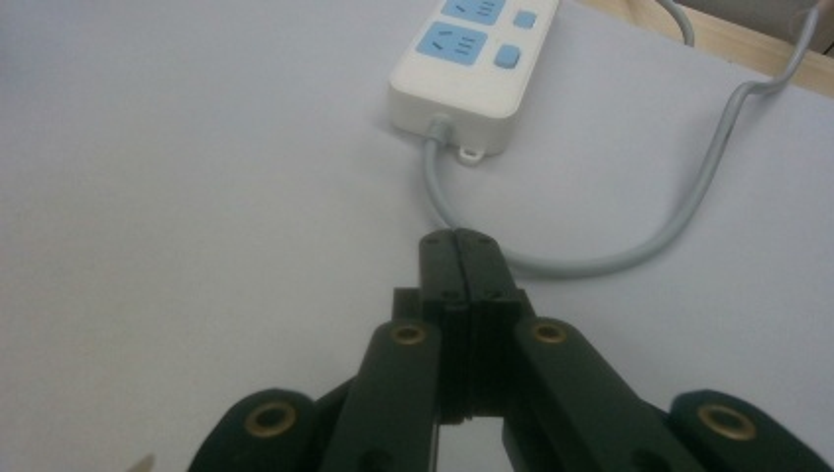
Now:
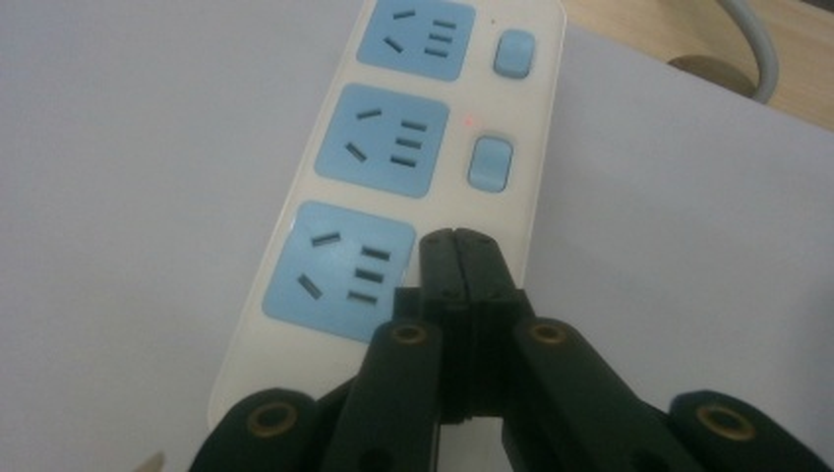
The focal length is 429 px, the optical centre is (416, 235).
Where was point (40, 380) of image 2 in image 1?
[284, 98]
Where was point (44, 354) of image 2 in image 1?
[286, 90]
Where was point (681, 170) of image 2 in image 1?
[630, 61]
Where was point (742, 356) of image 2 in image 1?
[656, 133]
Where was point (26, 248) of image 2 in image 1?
[277, 52]
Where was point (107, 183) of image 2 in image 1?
[318, 33]
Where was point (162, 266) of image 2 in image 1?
[346, 66]
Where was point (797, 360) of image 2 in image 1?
[687, 138]
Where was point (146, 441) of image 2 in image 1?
[337, 125]
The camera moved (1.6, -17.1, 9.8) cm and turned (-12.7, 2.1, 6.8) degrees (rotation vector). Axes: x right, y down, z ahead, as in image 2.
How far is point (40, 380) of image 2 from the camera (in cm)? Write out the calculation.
Match in image 1: (284, 98)
Lens distortion: small
With the camera's turn undone = (284, 98) rotated by (12.7, -2.1, -6.8) degrees = (229, 1)
Shift in y = 1 - 380 = -379 px
Pixels from centre = 1 - 235 = -234 px
Depth = (focal length · move down - pixels from centre · move ahead) / shift = (429 · (-17.1) - (-234) · 9.8) / (-379) = (-7335.9 - (-2293.2)) / (-379) = -5042.7 / (-379) = 13.3 cm
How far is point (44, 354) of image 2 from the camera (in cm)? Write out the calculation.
Match in image 1: (286, 90)
Lens distortion: small
With the camera's turn undone = (286, 90) rotated by (12.7, -2.1, -6.8) degrees = (229, -9)
Shift in y = -9 - 354 = -363 px
Pixels from centre = -9 - 235 = -244 px
Depth = (focal length · move down - pixels from centre · move ahead) / shift = (429 · (-17.1) - (-244) · 9.8) / (-363) = (-7335.9 - (-2391.2)) / (-363) = -4944.7 / (-363) = 13.6 cm
